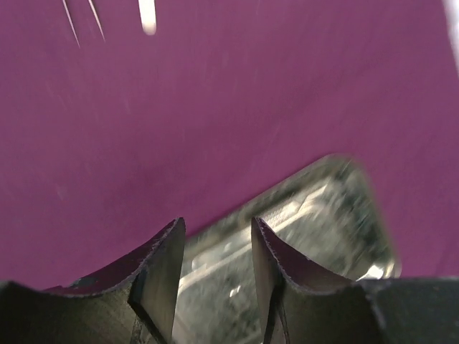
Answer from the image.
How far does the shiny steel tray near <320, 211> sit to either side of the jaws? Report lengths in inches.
right: 3.5

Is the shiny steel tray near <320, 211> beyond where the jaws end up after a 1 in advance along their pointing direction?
Yes

